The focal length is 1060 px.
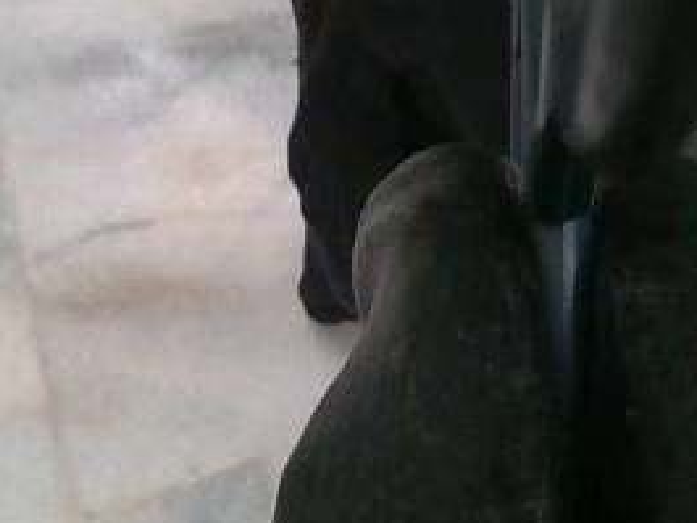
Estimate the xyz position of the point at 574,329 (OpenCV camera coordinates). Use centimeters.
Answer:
(1.6, 0.5, 7.4)

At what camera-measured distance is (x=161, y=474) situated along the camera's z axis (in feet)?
2.463

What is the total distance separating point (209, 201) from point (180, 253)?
45 millimetres

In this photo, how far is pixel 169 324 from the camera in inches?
30.56

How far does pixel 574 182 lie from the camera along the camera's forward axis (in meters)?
0.080

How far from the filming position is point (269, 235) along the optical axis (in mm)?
792

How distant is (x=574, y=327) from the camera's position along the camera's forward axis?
0.074 meters

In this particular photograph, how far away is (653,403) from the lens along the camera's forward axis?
6.3 cm

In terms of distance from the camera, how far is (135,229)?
2.617 feet

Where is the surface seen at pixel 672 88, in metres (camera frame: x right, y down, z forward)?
(0.024, -0.013, 0.075)

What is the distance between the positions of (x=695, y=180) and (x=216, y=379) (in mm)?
700

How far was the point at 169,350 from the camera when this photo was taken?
771mm

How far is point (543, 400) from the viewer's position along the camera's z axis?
0.214 feet

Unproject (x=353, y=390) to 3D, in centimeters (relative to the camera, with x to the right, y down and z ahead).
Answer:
(0.1, 0.8, 7.0)
